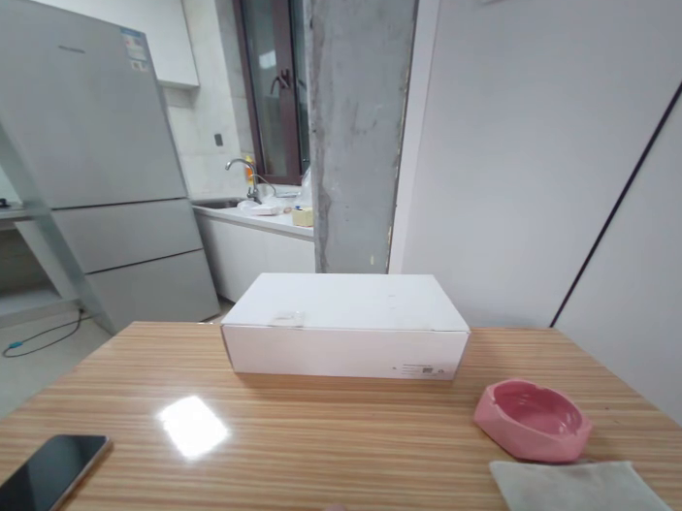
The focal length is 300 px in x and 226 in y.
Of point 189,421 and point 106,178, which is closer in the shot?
point 189,421

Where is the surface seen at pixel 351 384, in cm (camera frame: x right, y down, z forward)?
(1.6, 26.2, 43.7)

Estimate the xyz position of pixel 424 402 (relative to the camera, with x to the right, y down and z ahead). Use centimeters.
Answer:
(11.8, 27.5, 40.3)

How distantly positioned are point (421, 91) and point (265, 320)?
0.637 meters

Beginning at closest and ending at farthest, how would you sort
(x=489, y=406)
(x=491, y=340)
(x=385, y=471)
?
(x=385, y=471) → (x=489, y=406) → (x=491, y=340)

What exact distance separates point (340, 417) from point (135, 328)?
47.8 centimetres

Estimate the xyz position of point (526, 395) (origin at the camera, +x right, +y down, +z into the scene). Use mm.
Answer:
(239, 240, 375)

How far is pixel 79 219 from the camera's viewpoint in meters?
1.216

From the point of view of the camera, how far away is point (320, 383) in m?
0.436

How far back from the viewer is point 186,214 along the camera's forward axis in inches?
58.03

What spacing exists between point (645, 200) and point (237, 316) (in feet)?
2.128

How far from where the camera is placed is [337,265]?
0.888m

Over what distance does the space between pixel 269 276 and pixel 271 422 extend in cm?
33.3

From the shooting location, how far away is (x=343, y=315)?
1.424 ft

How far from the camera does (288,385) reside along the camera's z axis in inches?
16.79

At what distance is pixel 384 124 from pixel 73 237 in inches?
52.47

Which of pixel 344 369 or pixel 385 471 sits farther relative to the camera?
pixel 344 369

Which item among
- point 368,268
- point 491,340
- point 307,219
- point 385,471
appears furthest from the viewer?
point 307,219

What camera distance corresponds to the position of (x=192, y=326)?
59.5cm

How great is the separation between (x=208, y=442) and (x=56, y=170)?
134.4 cm

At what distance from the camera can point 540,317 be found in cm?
63.8

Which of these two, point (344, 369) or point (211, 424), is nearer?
point (211, 424)

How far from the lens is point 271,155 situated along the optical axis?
2169 millimetres
